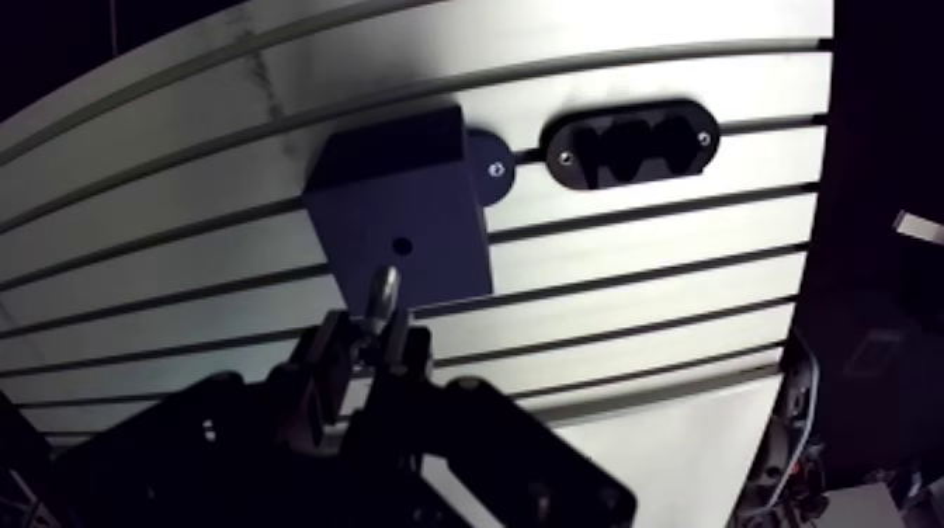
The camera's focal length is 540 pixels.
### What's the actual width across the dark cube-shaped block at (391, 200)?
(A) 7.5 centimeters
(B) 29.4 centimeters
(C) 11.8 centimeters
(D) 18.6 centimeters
A

